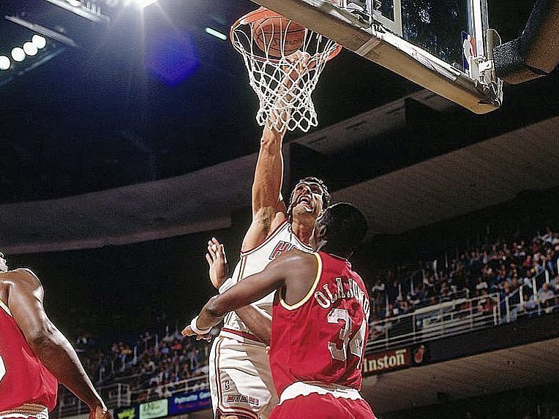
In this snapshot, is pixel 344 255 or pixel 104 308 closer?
pixel 344 255

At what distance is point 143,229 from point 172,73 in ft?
19.4

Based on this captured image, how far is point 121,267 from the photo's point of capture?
69.0 feet

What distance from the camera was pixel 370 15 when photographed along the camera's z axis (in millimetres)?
3464

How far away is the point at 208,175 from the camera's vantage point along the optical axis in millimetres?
17771

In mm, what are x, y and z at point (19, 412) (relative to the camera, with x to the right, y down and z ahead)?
(-1079, 844, 3646)

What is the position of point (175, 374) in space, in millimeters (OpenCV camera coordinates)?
(-1968, 3130, 16668)

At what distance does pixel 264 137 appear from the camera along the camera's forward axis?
5.35 meters

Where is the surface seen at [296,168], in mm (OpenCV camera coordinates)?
(322, -766, 16357)

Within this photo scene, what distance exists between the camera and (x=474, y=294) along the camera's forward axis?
1401 cm

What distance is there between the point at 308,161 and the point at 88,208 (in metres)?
6.02

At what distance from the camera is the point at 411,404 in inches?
631

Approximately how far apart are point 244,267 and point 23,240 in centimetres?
1782

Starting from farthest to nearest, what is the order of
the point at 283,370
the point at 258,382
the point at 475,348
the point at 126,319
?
the point at 126,319, the point at 475,348, the point at 258,382, the point at 283,370

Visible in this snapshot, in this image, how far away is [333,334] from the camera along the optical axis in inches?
137

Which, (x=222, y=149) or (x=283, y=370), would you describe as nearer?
(x=283, y=370)

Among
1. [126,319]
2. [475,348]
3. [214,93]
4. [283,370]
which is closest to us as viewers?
[283,370]

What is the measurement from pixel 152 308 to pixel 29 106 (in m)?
5.64

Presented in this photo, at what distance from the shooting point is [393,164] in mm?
15537

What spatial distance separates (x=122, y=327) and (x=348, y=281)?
16.8 metres

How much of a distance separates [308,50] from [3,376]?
2.92m

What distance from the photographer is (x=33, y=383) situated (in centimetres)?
368

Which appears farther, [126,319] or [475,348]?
[126,319]
